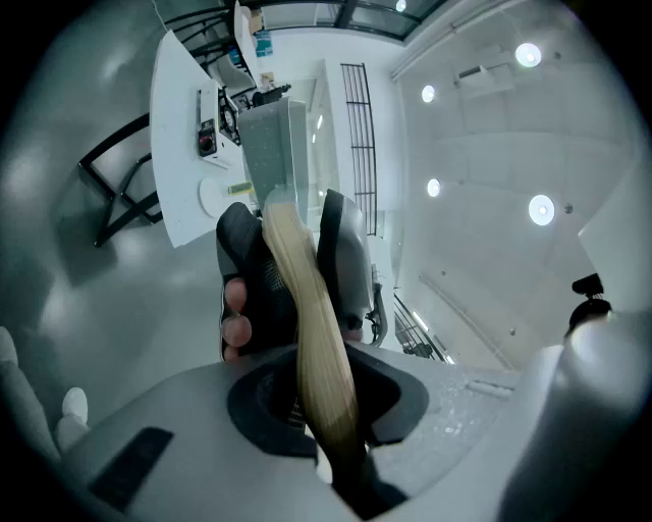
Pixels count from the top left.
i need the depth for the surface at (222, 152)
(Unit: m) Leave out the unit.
0.45

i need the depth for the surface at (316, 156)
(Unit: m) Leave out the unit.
5.01

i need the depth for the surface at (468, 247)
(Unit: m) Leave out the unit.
3.49

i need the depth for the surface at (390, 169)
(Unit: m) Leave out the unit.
4.58

